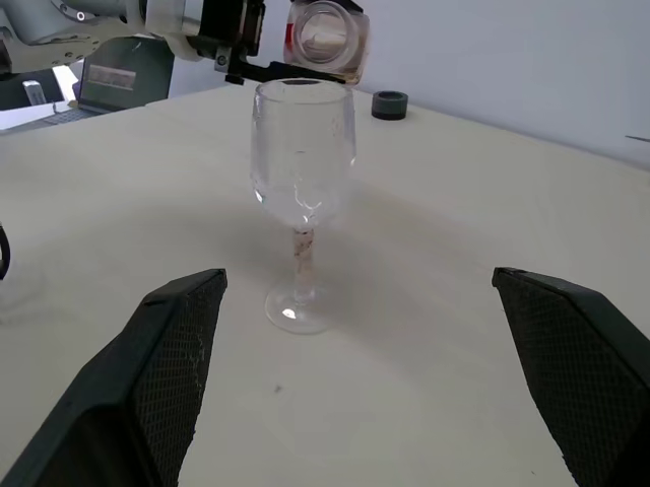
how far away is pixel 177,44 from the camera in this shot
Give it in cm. Depth: 27.8 centimeters.
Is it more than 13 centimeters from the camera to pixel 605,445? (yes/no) no
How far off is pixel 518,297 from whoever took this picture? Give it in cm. It's 9.2 centimeters away.
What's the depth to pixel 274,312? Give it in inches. It's 12.6 inches away.
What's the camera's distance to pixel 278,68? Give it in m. Estimated at 0.283 meters.
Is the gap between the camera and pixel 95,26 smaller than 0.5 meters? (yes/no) yes
